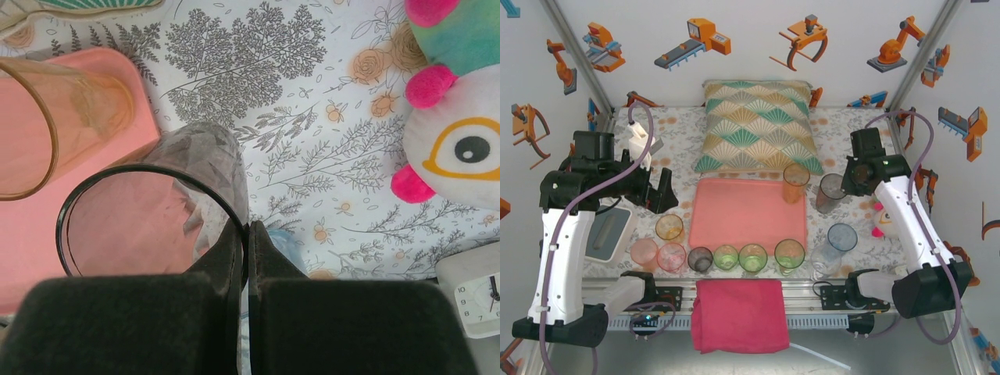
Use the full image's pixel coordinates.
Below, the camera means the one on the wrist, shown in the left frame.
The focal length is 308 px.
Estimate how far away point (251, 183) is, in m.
0.324
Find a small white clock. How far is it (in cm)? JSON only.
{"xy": [479, 293], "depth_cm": 32.4}
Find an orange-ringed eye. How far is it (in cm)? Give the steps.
Location: (462, 149)
Opposite edges: (472, 136), (472, 162)
Apparent size = 162 - 136 = 26 px
Actual size: about 2.0 cm
Depth = focal length * actual size / apparent size = 308 * 2.0 / 26 = 23.7 cm
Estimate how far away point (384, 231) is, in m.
0.336
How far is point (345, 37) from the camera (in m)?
0.269
